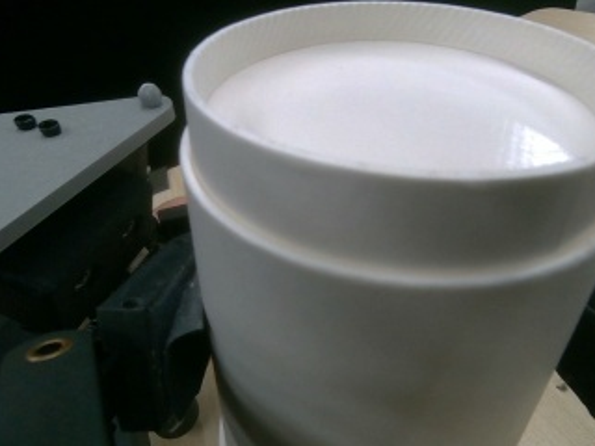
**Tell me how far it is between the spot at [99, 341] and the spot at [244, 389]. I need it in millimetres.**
around 25 millimetres

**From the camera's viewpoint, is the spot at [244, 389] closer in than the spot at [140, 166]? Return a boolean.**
true

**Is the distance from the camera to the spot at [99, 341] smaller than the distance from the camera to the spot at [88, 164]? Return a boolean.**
true

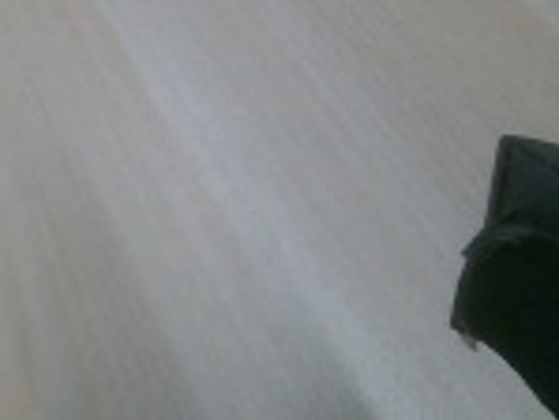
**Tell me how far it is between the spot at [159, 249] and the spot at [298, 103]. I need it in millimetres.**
around 42 millimetres

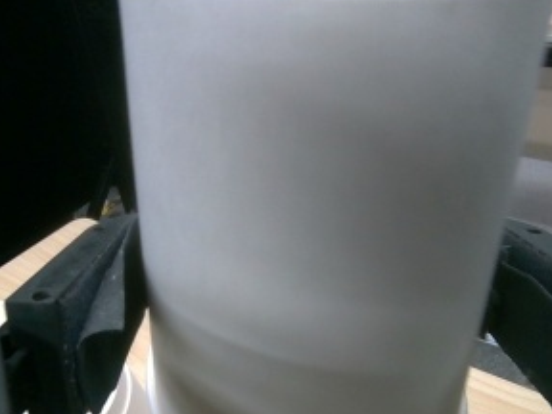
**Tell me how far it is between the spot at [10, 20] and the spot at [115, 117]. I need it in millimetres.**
around 461 millimetres

